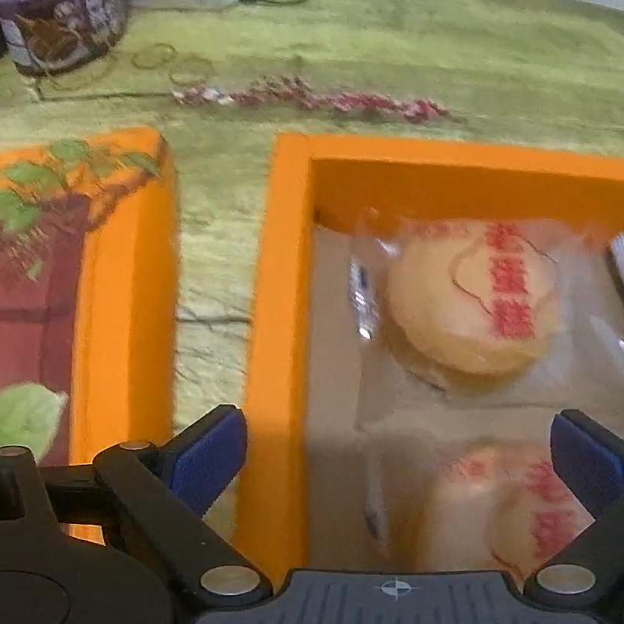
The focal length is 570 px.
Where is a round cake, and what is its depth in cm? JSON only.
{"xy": [471, 295], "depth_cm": 21.7}
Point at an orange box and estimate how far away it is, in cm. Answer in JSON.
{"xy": [323, 179], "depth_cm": 24.9}
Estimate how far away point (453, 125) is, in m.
0.337
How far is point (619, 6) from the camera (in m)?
0.461
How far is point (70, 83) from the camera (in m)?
0.332
